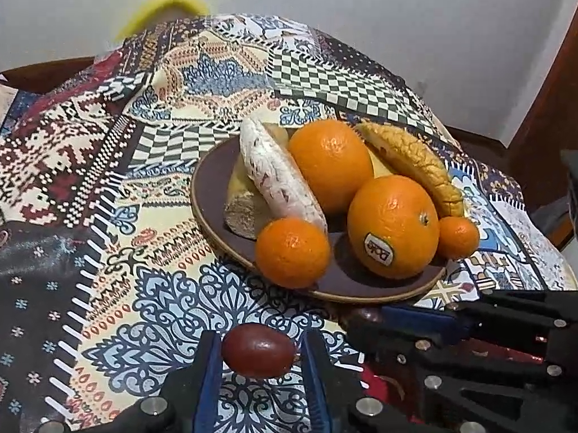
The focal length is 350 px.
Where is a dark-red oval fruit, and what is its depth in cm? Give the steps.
Location: (259, 356)
Opposite edges: (223, 337), (291, 366)
Span in the image = sqrt((291 - 223)**2 + (366 - 337)**2) = 74 px
Physical span ~ 2.6 cm
Depth = focal length * physical span / span in the image = 350 * 2.6 / 74 = 12.3 cm
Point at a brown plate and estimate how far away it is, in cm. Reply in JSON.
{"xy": [207, 206], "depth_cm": 21.9}
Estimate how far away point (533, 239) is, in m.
0.311
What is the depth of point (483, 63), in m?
1.424
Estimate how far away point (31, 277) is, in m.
0.159
